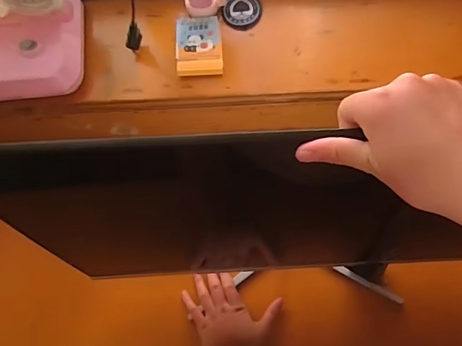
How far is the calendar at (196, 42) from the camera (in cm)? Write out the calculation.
Opposite edges: (199, 18), (199, 76)
Physical size ~ 8.4 cm
Size in pixels = 76 - 18 = 58 px
Focal length ~ 430 px
Distance from the camera = focal length * physical size / size in pixels = 430 * 8.4 / 58 = 62.3 cm
